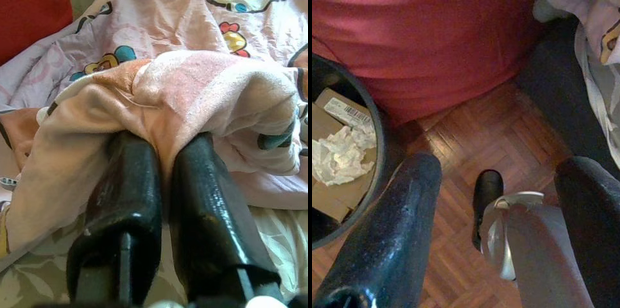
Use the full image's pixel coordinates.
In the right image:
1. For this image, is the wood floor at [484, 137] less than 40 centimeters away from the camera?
no
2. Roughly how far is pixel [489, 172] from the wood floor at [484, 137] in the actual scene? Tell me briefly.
Approximately 9 centimeters.
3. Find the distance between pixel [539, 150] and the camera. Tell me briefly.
Roughly 63 centimeters from the viewpoint.
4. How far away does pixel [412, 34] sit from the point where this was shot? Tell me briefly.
31 centimeters.
